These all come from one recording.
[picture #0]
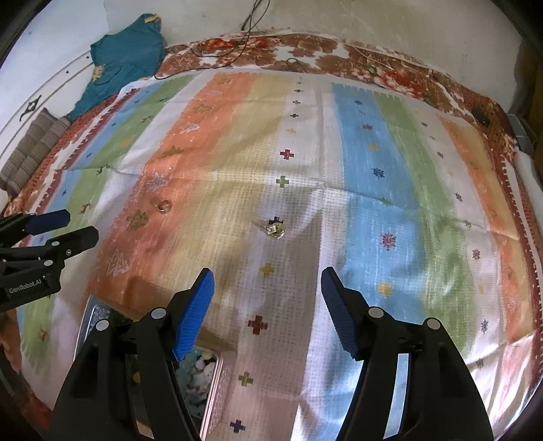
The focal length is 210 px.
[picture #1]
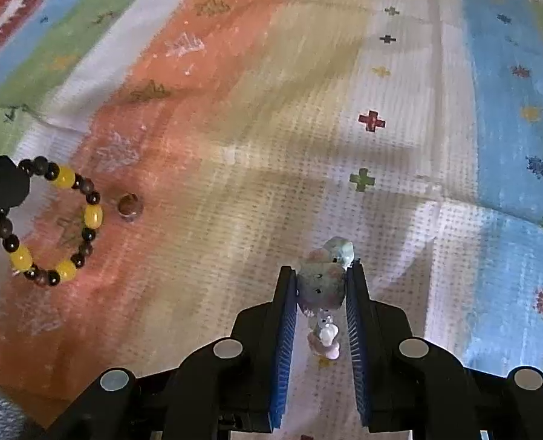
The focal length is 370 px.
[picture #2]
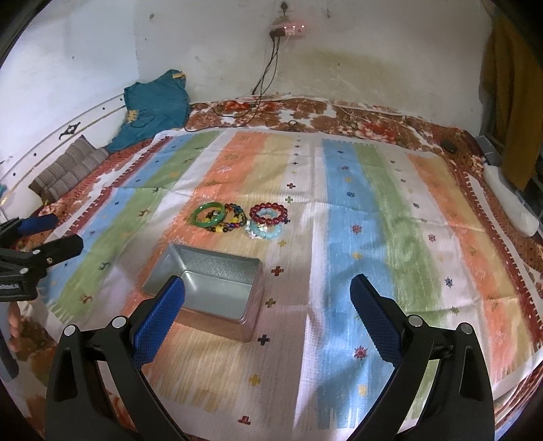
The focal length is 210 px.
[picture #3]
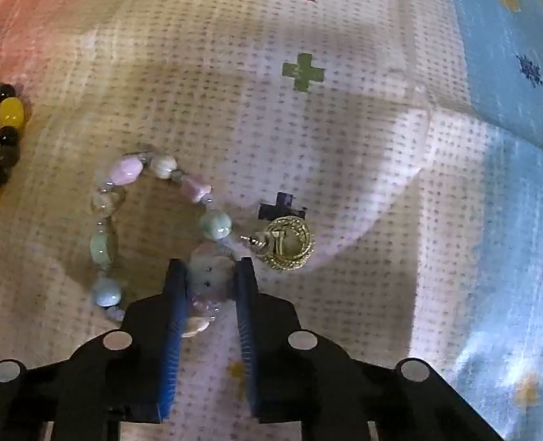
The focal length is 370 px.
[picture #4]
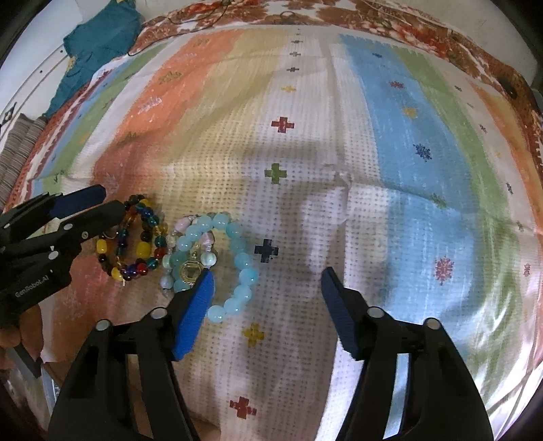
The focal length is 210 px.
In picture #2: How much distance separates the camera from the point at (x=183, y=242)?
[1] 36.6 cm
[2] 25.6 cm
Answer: 1
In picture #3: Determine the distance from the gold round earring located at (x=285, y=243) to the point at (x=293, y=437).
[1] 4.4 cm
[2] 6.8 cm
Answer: 2
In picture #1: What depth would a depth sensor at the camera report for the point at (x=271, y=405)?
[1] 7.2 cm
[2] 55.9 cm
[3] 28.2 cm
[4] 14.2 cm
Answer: 1
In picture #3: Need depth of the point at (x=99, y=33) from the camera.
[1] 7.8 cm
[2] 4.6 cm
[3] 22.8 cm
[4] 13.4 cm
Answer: 4
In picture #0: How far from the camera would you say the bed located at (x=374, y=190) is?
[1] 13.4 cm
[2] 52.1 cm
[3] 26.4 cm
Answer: 3
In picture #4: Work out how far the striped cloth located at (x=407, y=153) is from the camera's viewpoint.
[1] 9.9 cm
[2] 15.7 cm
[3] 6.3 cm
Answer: 2
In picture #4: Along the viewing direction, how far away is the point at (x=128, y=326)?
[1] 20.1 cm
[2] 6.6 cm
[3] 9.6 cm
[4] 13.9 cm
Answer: 2
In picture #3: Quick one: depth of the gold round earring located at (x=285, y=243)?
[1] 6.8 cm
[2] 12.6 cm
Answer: 2
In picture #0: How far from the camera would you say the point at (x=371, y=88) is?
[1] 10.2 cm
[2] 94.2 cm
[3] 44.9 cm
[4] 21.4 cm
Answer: 3
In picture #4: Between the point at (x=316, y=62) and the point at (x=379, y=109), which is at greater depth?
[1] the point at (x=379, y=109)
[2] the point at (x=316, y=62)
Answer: 2
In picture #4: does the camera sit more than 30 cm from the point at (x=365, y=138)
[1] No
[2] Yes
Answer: 1
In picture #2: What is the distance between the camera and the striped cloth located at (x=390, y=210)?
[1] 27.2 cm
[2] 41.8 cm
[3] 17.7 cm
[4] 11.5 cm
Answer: 2
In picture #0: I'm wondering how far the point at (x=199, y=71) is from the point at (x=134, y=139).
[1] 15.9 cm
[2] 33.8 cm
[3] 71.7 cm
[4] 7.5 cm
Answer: 2
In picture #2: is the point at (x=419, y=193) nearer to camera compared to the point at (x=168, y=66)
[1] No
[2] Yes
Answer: 2
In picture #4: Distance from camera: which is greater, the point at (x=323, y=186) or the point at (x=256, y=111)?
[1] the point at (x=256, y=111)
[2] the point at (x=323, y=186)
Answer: 1
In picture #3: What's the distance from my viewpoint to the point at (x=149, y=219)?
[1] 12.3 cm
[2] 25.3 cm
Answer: 1
